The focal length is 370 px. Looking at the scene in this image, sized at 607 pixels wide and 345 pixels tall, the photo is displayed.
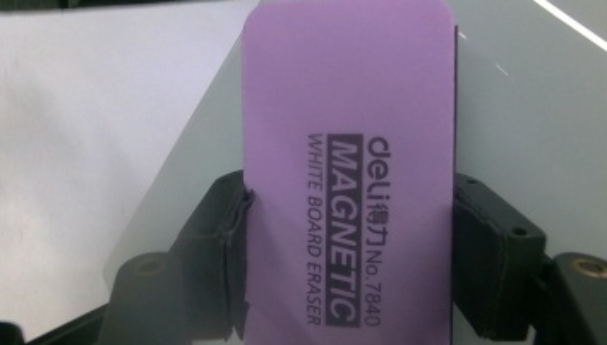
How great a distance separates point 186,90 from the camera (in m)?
0.38

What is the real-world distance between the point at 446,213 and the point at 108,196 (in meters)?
0.28

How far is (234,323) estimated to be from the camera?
0.08 meters

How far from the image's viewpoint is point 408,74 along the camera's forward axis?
0.273ft

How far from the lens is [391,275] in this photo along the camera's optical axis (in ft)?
0.28

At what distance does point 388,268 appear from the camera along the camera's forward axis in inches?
3.34

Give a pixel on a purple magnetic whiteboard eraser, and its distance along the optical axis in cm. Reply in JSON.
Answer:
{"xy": [350, 175], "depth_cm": 8.6}

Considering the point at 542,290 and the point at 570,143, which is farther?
the point at 570,143

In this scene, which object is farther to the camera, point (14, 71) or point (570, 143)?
point (14, 71)

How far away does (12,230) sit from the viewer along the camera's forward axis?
25.8 centimetres

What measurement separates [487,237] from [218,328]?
56 mm

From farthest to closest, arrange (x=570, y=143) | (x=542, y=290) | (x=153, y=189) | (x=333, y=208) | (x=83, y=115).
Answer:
(x=83, y=115) > (x=153, y=189) > (x=570, y=143) > (x=333, y=208) > (x=542, y=290)

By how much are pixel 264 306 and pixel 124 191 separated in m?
0.25

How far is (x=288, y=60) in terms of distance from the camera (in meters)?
0.09

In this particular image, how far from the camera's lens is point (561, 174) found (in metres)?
0.11

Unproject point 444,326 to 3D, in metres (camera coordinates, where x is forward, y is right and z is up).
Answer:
(0.083, 0.032, -0.035)

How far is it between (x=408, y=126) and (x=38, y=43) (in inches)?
16.06

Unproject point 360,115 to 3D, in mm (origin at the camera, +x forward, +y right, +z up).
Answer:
(85, 13, 13)
